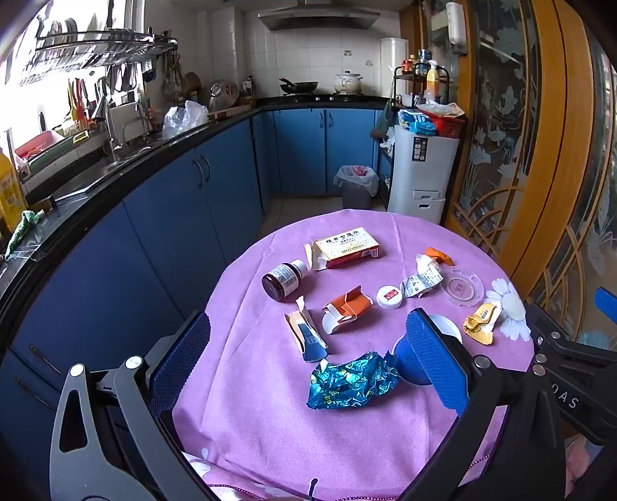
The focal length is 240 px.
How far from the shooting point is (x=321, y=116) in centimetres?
149.8

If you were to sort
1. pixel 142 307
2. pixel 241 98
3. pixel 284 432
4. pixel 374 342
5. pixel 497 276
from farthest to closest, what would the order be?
pixel 241 98 → pixel 142 307 → pixel 497 276 → pixel 374 342 → pixel 284 432

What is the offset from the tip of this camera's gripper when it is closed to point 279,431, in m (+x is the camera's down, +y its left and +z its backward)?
(0.163, 0.031, -0.069)

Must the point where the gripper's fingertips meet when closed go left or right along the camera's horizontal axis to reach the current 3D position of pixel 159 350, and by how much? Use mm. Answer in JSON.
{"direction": "left", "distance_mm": 55}

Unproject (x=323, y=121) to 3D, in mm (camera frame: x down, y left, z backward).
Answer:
(-908, -109, -1517)

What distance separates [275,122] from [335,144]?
0.466 metres

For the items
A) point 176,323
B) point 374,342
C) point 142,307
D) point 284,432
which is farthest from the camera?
point 176,323

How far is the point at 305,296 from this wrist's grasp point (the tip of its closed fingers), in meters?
0.233

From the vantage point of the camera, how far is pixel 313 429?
20.1 centimetres

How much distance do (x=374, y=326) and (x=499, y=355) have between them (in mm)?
204

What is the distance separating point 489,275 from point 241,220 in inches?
43.31

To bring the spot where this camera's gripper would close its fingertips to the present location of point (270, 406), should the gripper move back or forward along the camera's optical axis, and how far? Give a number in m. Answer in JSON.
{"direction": "forward", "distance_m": 0.094}

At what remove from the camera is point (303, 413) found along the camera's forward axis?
21.7cm

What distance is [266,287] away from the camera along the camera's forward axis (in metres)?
0.352

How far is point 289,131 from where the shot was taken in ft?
5.150

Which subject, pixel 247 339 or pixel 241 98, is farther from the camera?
pixel 241 98

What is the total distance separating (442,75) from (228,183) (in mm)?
1334

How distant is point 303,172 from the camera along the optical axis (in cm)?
177.4

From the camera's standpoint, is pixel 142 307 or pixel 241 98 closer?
pixel 142 307

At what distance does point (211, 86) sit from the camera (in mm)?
1281

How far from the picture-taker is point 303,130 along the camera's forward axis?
1.560m

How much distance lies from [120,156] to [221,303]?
34.85 inches

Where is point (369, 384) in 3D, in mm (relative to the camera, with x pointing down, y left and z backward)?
(147, -65, -219)

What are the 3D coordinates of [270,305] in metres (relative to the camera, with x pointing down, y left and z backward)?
(0.086, 0.058, -0.347)

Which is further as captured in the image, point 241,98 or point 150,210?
point 241,98

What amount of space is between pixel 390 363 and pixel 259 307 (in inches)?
8.06

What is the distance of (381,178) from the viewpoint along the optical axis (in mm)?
1698
